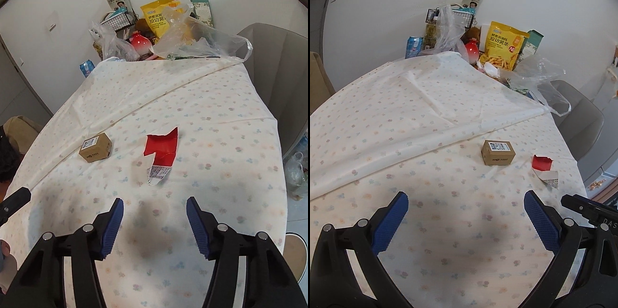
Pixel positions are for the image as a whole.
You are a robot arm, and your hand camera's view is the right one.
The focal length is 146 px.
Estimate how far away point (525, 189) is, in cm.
21.8
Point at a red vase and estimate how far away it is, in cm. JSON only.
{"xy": [472, 49], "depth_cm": 57.7}
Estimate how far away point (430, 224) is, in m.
0.147
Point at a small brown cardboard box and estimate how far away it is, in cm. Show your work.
Location: (498, 152)
Endpoints: (498, 141), (498, 165)
Size in pixels = 165 - 141 = 24 px
Actual size ≈ 3.9 cm
Distance = focal length · actual size / size in pixels = 146 · 3.9 / 24 = 23.7 cm
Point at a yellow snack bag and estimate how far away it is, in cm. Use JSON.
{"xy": [503, 45], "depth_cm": 56.8}
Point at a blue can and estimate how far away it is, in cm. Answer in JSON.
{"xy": [414, 46], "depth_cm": 45.5}
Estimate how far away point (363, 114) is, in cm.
22.5
